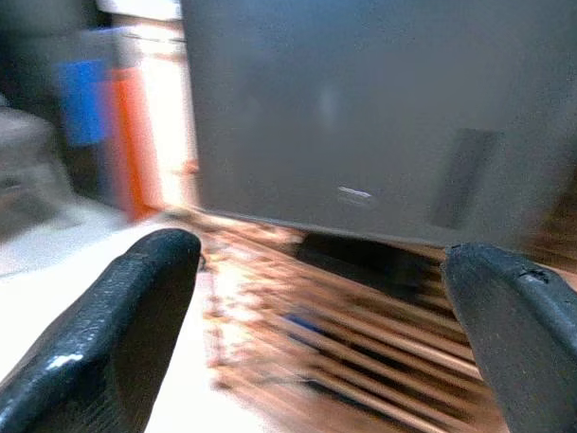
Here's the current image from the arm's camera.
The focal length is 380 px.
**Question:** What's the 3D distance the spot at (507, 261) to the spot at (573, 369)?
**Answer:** Estimated: 2.6 cm.

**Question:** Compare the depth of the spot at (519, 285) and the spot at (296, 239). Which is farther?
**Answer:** Probably the spot at (296, 239).

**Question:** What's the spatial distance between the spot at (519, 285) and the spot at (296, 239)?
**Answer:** I'd say 70.8 cm.

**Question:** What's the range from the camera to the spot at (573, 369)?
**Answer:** 6.0 cm.

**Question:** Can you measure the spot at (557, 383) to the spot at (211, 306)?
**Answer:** About 83.0 cm.

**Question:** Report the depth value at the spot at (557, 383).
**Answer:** Roughly 6.4 cm.

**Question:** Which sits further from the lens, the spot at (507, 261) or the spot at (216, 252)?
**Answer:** The spot at (216, 252) is further away.

